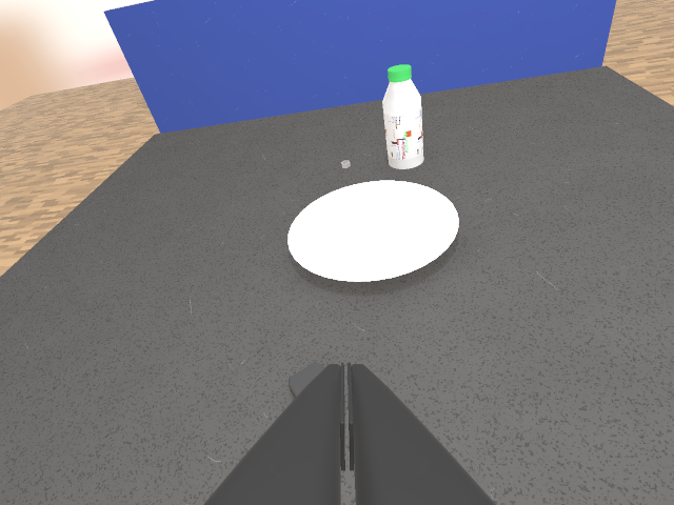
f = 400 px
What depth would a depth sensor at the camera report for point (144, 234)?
22.0 in from the camera.

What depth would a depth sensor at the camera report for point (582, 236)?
15.8 in from the camera.

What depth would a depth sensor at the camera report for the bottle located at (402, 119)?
20.8 in from the camera.

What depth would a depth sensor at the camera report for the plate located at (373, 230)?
18.2 in from the camera.

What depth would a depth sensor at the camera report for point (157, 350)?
15.0 in from the camera.

